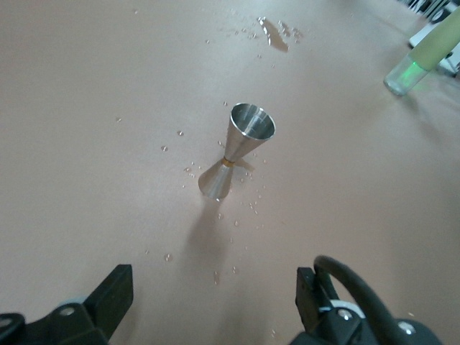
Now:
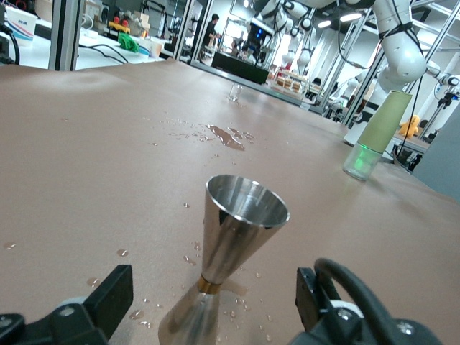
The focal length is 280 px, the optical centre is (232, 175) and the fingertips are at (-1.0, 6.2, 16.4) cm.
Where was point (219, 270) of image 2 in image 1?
[233, 155]
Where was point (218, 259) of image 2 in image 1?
[232, 150]
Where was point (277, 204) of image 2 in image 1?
[271, 125]
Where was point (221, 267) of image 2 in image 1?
[234, 154]
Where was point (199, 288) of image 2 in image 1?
[222, 162]
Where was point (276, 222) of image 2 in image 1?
[267, 136]
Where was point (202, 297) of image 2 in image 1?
[223, 167]
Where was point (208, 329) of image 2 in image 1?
[225, 185]
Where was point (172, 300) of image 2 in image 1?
[207, 166]
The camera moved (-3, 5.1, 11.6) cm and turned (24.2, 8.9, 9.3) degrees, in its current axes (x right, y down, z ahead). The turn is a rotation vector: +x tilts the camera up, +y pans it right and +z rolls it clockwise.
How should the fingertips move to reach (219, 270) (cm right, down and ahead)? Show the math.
Same point in image 1: (233, 155)
Lens distortion: small
Corrected for the turn = (233, 155) rotated by (-24.2, -8.9, -9.3) degrees = (194, 282)
Shift in x = 194 − 219 = -25 px
Pixels from centre = 194 − 232 = -38 px
Depth = (focal length × move right − pixels from centre × move ahead) / shift = (280 × (-3) − (-38) × 11.6) / (-25) = (-840 − (-440.8)) / (-25) = -399.2 / (-25) = 16.0 cm
Right of the camera = (x − centre x) × depth / focal length = (219 − 232) × 16.0 / 280 = -0.7 cm
Down from the camera = (y − centre y) × depth / focal length = (270 − 175) × 16.0 / 280 = 5.4 cm
Offset = (right, down, depth) − fingertips = (-0.7, 5.4, 16.0) − (-1.0, 6.2, 16.4) = (0.3, -0.8, -0.4) cm
Would the fingertips close on that exact spot? yes
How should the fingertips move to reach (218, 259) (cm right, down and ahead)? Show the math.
Same point in image 1: (232, 150)
Lens distortion: small
Corrected for the turn = (232, 150) rotated by (-24.2, -8.9, -9.3) degrees = (192, 276)
Shift in x = 192 − 218 = -26 px
Pixels from centre = 192 − 232 = -40 px
Depth = (focal length × move right − pixels from centre × move ahead) / shift = (280 × (-3) − (-40) × 11.6) / (-26) = (-840 − (-464)) / (-26) = -376 / (-26) = 14.5 cm
Right of the camera = (x − centre x) × depth / focal length = (218 − 232) × 14.5 / 280 = -0.7 cm
Down from the camera = (y − centre y) × depth / focal length = (259 − 175) × 14.5 / 280 = 4.3 cm
Offset = (right, down, depth) − fingertips = (-0.7, 4.3, 14.5) − (-1.0, 6.2, 16.4) = (0.3, -1.9, -1.9) cm
Would the fingertips close on that exact spot? no
